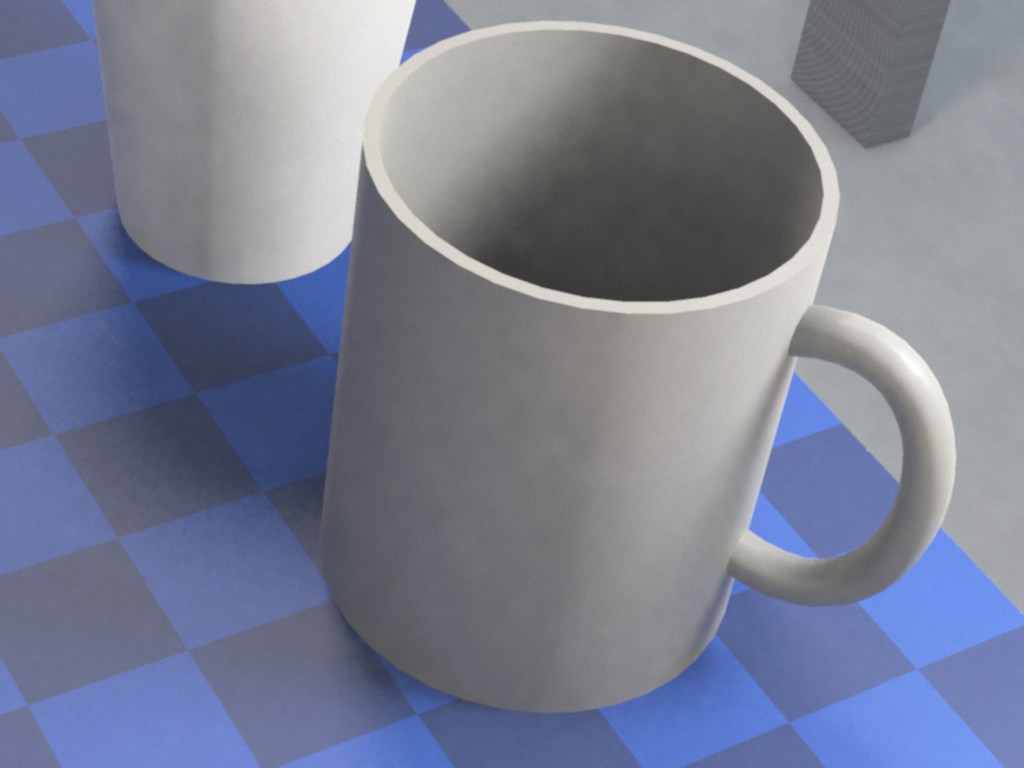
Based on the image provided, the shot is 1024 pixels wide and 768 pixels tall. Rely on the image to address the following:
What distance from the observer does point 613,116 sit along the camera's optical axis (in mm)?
476

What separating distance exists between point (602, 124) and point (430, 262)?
84 millimetres

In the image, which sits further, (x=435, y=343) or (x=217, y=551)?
(x=217, y=551)

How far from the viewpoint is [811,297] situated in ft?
1.417

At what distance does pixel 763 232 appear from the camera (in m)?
0.467

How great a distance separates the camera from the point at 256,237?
0.546 metres

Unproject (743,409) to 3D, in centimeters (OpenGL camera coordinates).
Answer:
(4.3, -0.5, -43.0)

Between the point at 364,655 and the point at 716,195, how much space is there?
119 millimetres

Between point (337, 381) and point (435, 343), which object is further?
point (337, 381)

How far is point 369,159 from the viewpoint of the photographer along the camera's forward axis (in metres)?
0.422

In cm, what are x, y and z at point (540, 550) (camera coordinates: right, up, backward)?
(0.5, -3.2, -43.8)

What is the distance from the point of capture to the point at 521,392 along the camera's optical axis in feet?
1.357

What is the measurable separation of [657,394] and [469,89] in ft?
0.281

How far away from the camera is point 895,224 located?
212.1 centimetres

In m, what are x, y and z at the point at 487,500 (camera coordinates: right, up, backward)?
(-0.005, -0.022, -0.433)

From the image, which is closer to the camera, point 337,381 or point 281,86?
point 337,381

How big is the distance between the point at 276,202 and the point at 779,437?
0.130m

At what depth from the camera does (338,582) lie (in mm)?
481

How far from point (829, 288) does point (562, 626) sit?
1.613 m

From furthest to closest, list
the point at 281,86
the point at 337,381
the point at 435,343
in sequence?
the point at 281,86 → the point at 337,381 → the point at 435,343

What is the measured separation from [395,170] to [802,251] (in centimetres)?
8.7

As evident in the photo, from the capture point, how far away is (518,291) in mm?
400

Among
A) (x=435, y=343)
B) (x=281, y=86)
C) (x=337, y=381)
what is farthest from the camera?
(x=281, y=86)
